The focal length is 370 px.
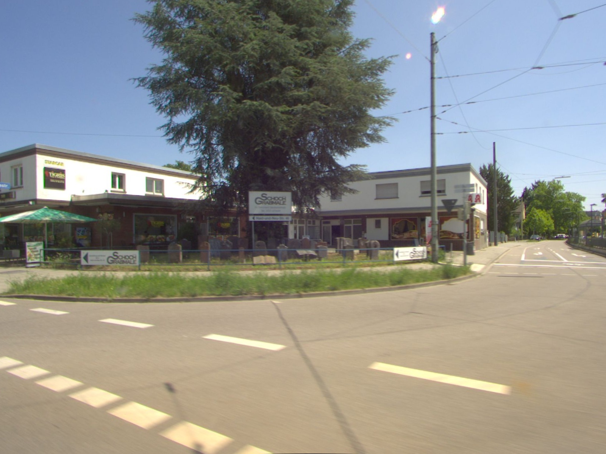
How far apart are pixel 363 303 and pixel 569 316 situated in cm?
426

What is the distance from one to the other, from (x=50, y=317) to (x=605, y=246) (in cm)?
4141

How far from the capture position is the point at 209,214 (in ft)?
83.6

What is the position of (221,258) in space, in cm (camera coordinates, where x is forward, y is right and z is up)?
(1828, -397, -149)

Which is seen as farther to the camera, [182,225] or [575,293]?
[182,225]

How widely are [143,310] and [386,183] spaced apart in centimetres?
2837

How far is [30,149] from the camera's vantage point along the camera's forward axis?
24.0m

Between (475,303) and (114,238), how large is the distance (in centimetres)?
2285

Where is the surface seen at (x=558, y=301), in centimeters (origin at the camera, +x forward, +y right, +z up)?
(883, 617, -174)

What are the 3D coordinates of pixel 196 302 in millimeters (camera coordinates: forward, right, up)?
(9744, -2786, -1909)

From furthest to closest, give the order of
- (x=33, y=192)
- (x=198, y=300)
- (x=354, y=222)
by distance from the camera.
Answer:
(x=354, y=222) → (x=33, y=192) → (x=198, y=300)

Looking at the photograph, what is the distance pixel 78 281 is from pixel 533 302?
12571 mm

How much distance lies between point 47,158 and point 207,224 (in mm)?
11049

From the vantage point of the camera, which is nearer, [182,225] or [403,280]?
[403,280]

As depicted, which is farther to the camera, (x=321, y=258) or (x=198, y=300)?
(x=321, y=258)

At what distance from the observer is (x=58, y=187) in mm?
24311

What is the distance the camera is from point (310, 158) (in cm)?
2583

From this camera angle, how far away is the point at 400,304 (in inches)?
352

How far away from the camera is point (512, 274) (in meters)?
15.8

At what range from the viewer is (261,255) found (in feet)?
53.3

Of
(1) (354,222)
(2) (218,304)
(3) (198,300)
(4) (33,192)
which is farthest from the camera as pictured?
(1) (354,222)

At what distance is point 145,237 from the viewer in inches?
1027

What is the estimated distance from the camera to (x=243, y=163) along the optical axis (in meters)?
22.3
